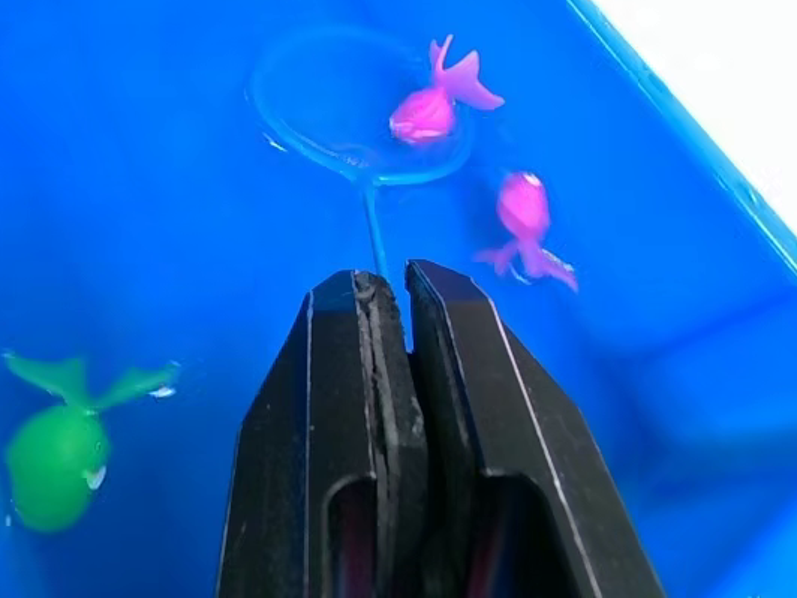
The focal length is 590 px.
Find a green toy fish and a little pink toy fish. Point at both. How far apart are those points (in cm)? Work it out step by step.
Green toy fish: at (56, 456), depth ≈ 11.2 cm
Little pink toy fish: at (421, 119), depth ≈ 18.1 cm
Gap in the image plane ≈ 11.1 cm
Depth gap = 18.1 - 11.2 = 6.9 cm
Total distance = sqrt(gap in the image plane^2 + depth gap^2) = sqrt(11.1^2 + 6.9^2) = 13.1 cm
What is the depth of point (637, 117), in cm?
15.1
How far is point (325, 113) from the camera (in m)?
0.182
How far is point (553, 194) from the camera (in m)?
0.173
